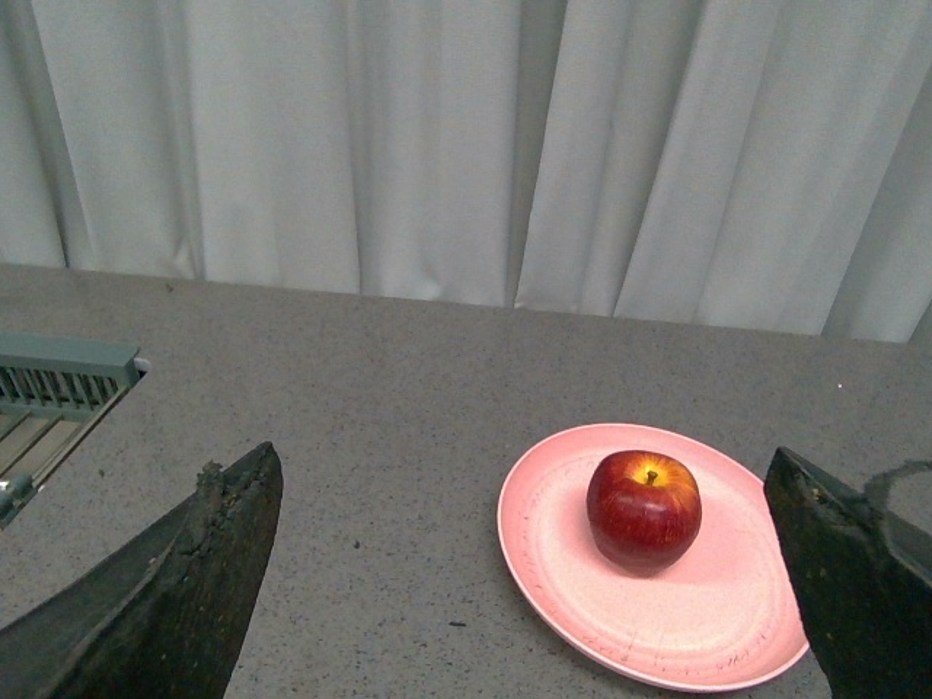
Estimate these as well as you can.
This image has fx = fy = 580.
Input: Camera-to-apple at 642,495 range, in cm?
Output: 38.3 cm
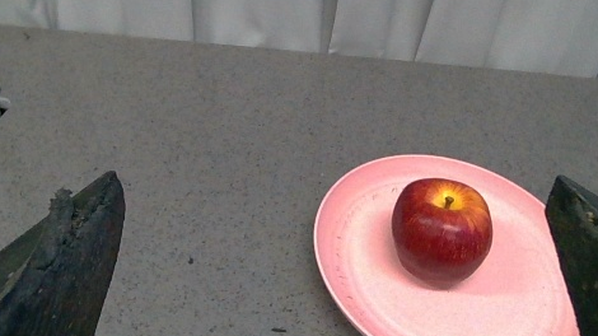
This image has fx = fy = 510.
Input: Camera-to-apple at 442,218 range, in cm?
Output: 38.2 cm
